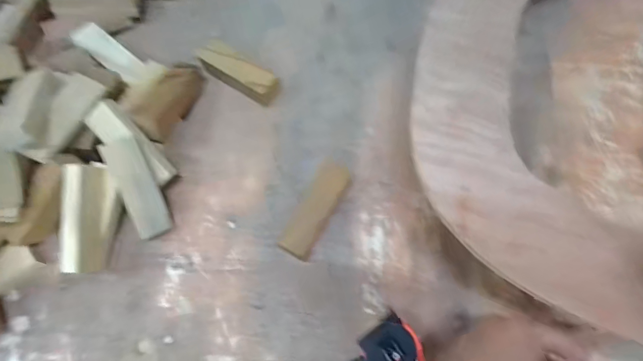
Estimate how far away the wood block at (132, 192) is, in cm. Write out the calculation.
Opposite edges: (116, 140), (160, 235)
Physical size ≈ 13.3 cm
Size in pixels = √((160 - 116)² + (235 - 140)²) = 105 px
Focal length ≈ 390 px
Distance = focal length × physical size / size in pixels = 390 × 13.3 / 105 = 49.4 cm
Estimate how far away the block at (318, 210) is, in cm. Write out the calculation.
Opposite edges: (340, 164), (290, 253)
Physical size ≈ 13.5 cm
Size in pixels = √((340 - 290)² + (253 - 164)²) = 102 px
Distance = focal length × physical size / size in pixels = 390 × 13.5 / 102 = 51.6 cm
